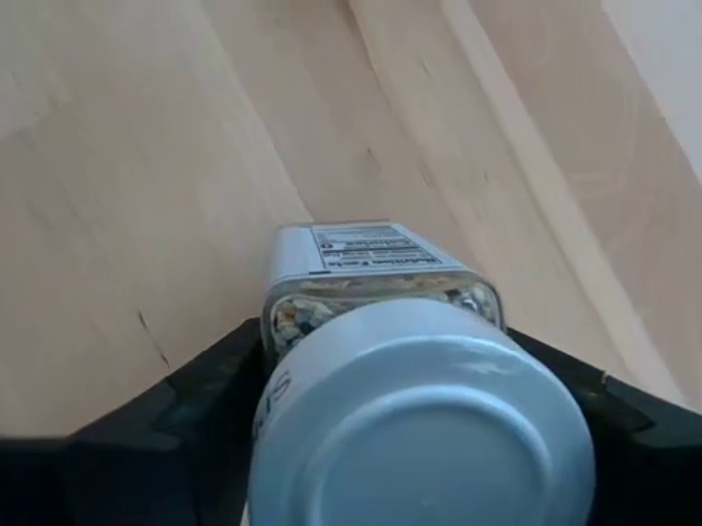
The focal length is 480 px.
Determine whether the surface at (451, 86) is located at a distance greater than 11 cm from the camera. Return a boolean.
true
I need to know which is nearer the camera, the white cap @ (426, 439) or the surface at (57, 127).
the white cap @ (426, 439)
